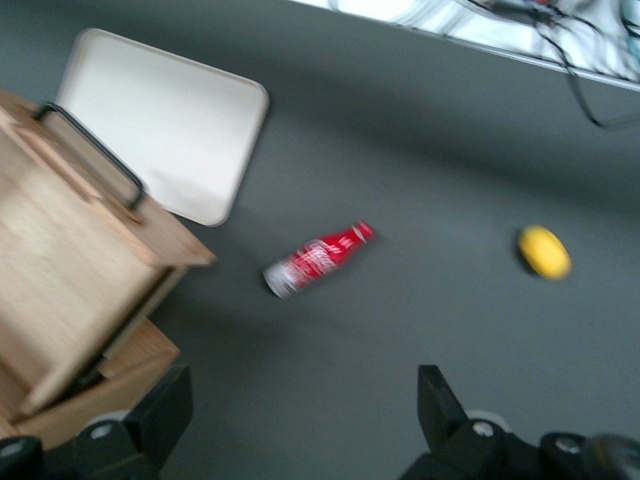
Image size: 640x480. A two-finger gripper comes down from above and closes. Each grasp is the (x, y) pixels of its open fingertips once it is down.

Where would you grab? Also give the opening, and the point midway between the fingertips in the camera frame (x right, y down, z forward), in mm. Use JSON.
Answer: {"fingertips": [[537, 278], [541, 224]], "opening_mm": 87, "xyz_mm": [349, 18, 621]}

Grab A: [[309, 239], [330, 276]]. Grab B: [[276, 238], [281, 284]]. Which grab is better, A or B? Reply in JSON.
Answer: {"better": "A", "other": "finger_hits_object"}

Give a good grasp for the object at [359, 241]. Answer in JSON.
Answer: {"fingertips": [[310, 238], [331, 276]]}

